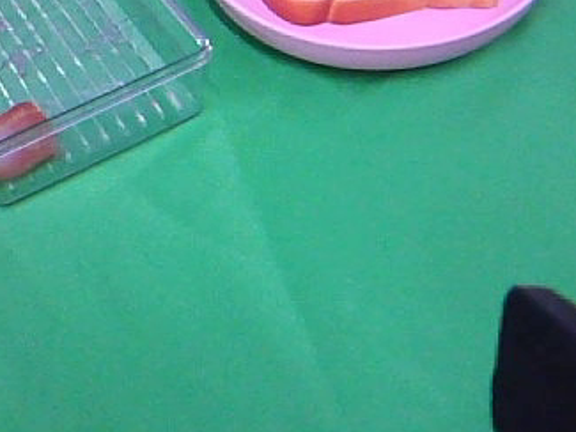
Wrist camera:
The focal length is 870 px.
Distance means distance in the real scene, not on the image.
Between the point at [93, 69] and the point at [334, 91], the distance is 135mm.
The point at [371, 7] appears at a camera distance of 490mm.
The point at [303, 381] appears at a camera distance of 382mm.
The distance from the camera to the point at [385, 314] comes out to 400mm.
